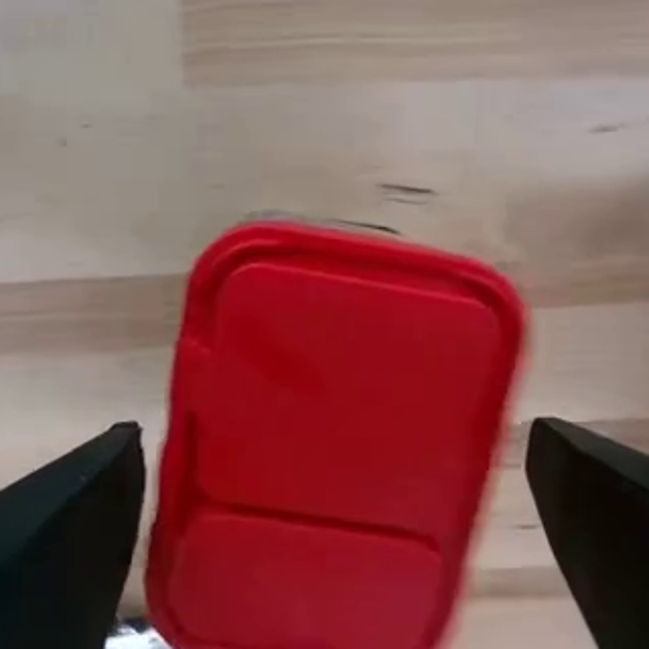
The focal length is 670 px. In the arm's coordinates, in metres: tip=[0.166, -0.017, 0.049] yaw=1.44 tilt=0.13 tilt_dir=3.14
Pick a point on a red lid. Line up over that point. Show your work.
Red lid: at (335, 451)
Going straight down, the gripper lands at: (354, 457)
Offset right in the picture ~ -0.004 m
Offset up in the picture ~ 0.008 m
Picture right, in the arm's axes = (cos(yaw), sin(yaw)) = (cos(1.44), sin(1.44)) = (0.130, 0.991)
Picture up, in the arm's axes = (-sin(yaw), cos(yaw)) = (-0.991, 0.130)
Move = offset right * picture right + offset up * picture up = -0.004 * (0.130, 0.991) + 0.008 * (-0.991, 0.130) = (-0.008, -0.003) m
Target = tip + move = (0.166, -0.017) + (-0.008, -0.003) = (0.158, -0.020) m
Distance to move = sqrt((-0.008)**2 + (-0.003)**2) = 0.009 m
Lined up to begin with (within 0.02 m)? 0.009 < 0.02, so yes
